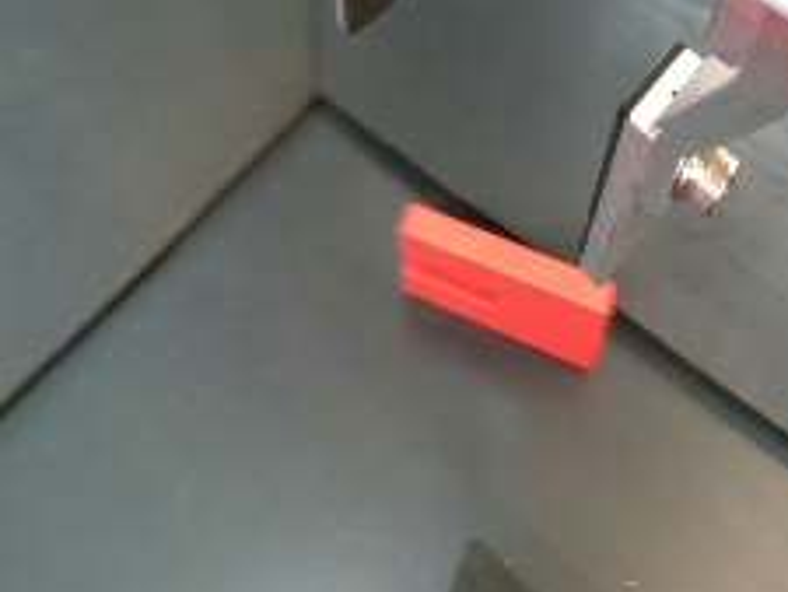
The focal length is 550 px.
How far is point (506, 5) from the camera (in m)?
0.303
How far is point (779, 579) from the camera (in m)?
0.225
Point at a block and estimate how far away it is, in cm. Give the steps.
Location: (506, 288)
Edges: (402, 242), (608, 330)
Apparent span = √((608 − 402)² + (330 − 242)²) = 224 px
Real span ≈ 10.0 cm
Depth = focal length × real span / apparent span = 550 × 10.0 / 224 = 24.6 cm
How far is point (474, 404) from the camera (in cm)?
26.3
